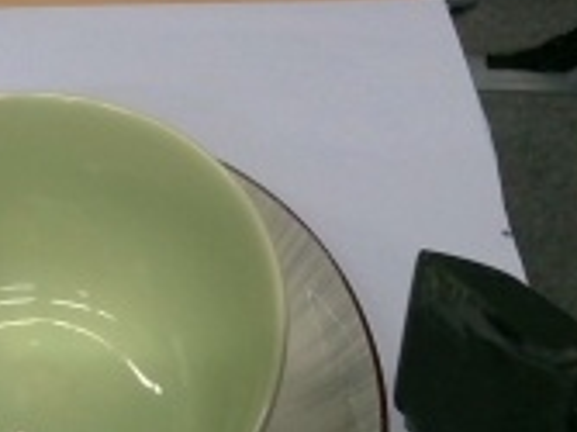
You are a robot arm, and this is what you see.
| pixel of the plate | (326, 426) |
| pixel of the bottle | No bottle in view |
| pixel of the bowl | (77, 305) |
